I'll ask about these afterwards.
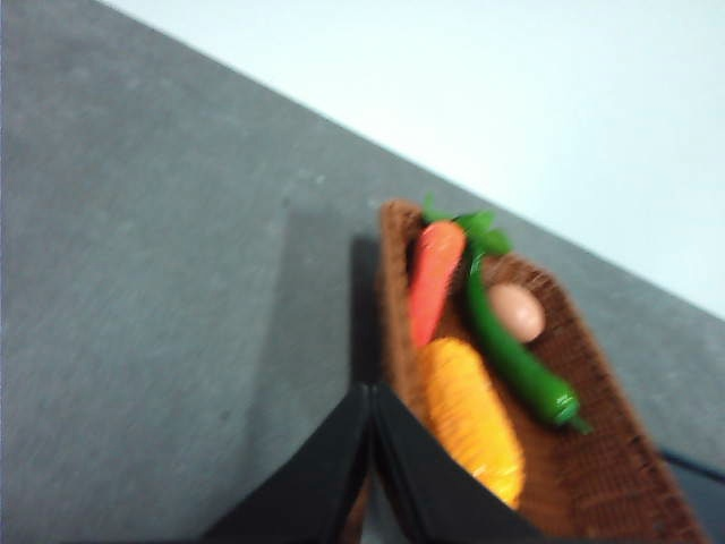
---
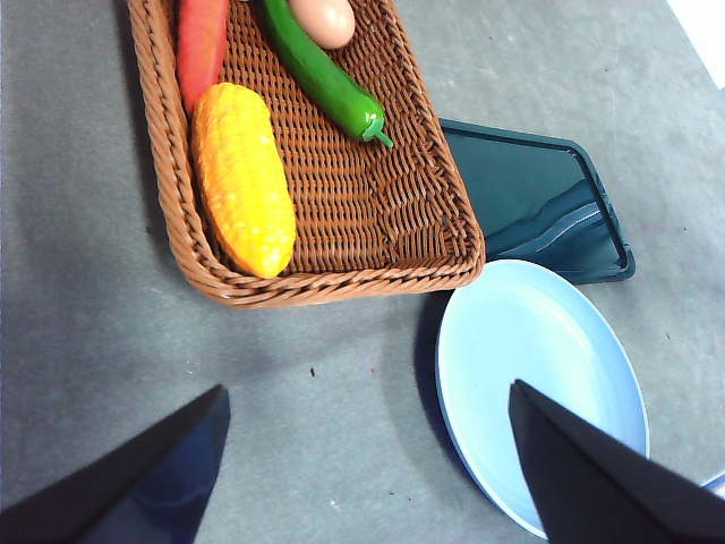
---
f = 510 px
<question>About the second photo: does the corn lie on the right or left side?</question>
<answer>left</answer>
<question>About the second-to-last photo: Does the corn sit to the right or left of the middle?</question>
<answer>right</answer>
